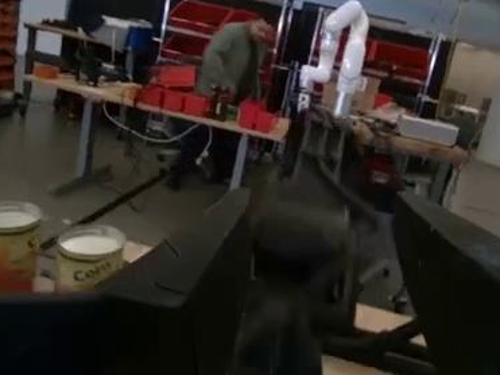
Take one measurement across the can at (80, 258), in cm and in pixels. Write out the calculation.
True size ≈ 6.3 cm
Opposite edges: (57, 258), (121, 258)
Apparent size = 121 − 57 = 64 px
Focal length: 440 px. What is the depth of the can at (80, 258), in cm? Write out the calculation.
Distance from the camera = focal length × true size / apparent size = 440 × 6.3 / 64 = 43.3 cm
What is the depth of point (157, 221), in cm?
304.8
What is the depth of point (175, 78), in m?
3.024
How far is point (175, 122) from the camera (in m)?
3.337
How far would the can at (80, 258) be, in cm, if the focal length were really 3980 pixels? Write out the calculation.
Distance from the camera = focal length × true size / apparent size = 3980 × 6.3 / 64 = 391.8 cm
